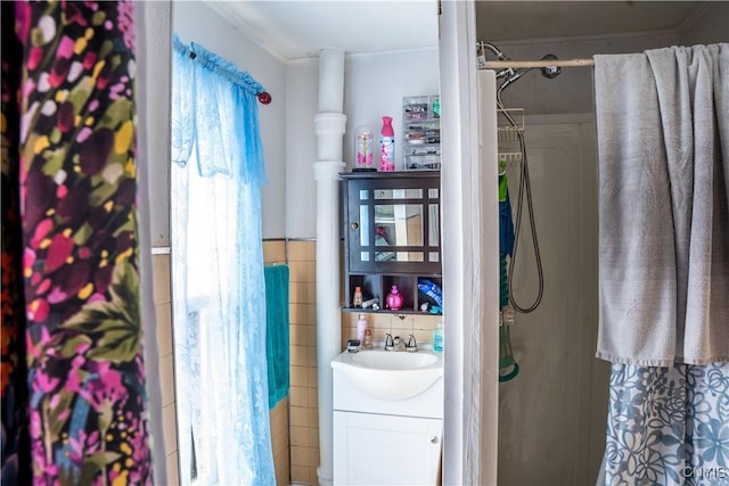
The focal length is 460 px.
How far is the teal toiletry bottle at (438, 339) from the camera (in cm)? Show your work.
Opposite edges: (439, 322), (439, 352)
Physical size ≈ 11.7 cm
Apparent size = 352 - 322 = 30 px
Distance = focal length × physical size / apparent size = 460 × 11.7 / 30 = 179.4 cm
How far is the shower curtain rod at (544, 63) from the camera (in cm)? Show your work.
Opposite edges: (481, 65), (594, 62)
Physical size ≈ 28.4 cm
Apparent size = √((594 - 481)² + (65 - 62)²) = 113 px
Distance = focal length × physical size / apparent size = 460 × 28.4 / 113 = 115.6 cm
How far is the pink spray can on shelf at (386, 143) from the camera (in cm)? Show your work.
Opposite edges: (387, 115), (387, 171)
Physical size ≈ 20.3 cm
Apparent size = 171 - 115 = 56 px
Distance = focal length × physical size / apparent size = 460 × 20.3 / 56 = 166.8 cm
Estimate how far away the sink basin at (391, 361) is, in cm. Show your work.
Opposite edges: (352, 359), (441, 362)
Physical size ≈ 33.9 cm
Apparent size = √((441 - 352)² + (362 - 359)²) = 89 px
Distance = focal length × physical size / apparent size = 460 × 33.9 / 89 = 175.2 cm
